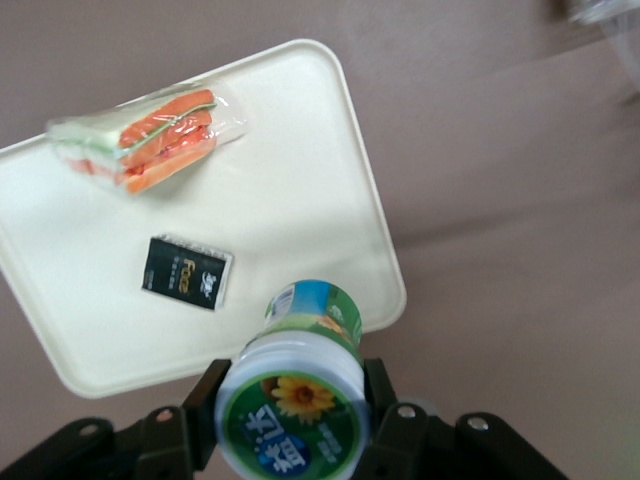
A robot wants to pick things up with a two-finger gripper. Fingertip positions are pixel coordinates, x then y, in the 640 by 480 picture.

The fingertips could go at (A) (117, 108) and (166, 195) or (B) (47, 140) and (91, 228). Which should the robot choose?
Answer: A

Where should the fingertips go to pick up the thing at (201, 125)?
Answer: [[100, 106], [146, 207]]

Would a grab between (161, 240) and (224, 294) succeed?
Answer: No

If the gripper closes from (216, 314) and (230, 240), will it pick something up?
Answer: Yes

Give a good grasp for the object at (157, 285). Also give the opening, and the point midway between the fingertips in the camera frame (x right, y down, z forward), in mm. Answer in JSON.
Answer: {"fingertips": [[182, 304], [203, 230]], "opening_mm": 82, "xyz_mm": [-128, 27, 374]}

